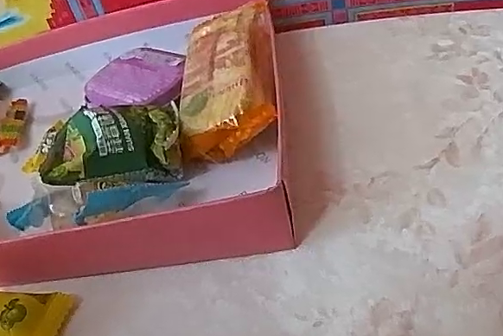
Q1. Distance of the shallow pink box at (256, 221) from the lens, in meters? No need to be exact. Format: JSON
A1. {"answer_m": 0.18}

